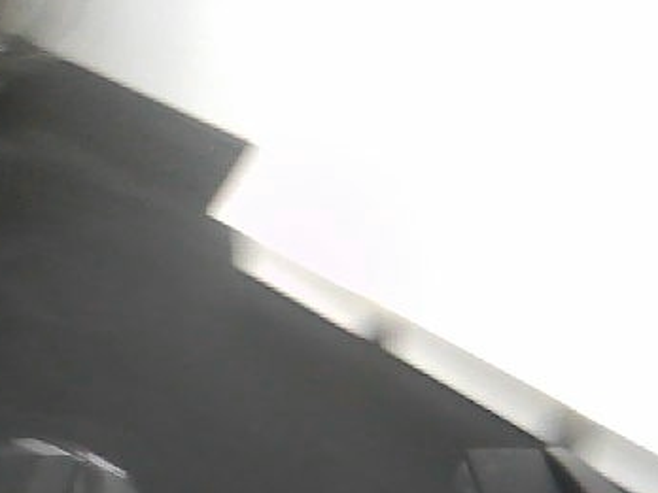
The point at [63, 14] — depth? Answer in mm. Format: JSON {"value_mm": 1165}
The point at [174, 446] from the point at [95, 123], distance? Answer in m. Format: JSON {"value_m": 0.59}
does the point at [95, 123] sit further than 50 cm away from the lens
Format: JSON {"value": true}
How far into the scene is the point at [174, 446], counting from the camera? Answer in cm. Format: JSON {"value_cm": 58}
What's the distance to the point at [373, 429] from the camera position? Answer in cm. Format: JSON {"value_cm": 62}
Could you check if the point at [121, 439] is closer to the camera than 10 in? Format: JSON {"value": false}
